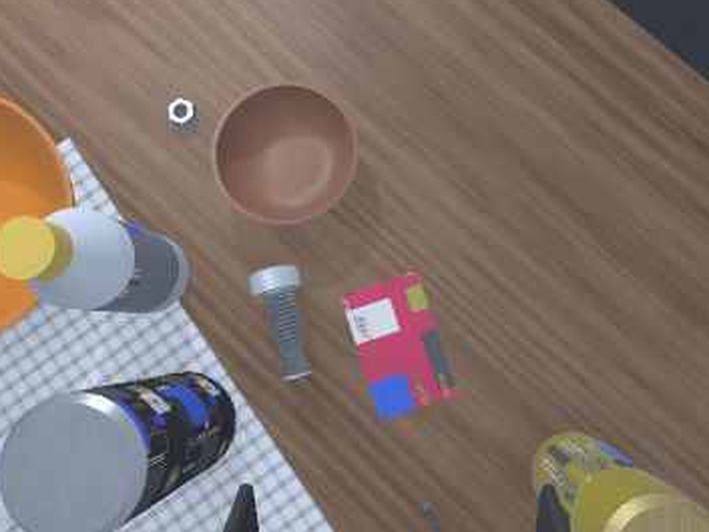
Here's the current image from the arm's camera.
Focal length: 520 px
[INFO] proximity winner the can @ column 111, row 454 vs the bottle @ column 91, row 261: the can
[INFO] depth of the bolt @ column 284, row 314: 13.3 inches
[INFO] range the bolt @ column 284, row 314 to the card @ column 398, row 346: 3.1 inches
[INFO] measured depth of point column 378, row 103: 14.5 inches
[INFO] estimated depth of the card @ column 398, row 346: 13.6 inches
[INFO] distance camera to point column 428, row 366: 13.5 inches
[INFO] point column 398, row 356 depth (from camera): 13.6 inches
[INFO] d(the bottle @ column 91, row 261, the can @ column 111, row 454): 3.9 inches
